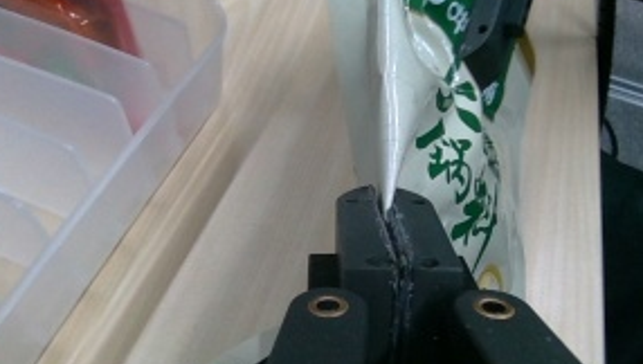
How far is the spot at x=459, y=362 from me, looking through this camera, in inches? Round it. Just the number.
3
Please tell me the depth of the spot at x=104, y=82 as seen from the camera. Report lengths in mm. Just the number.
212
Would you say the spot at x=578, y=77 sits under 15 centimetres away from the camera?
Nope
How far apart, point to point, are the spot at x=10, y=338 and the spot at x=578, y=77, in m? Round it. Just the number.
0.33
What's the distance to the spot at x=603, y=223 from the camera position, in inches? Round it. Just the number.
12
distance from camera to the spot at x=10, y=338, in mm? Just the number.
157
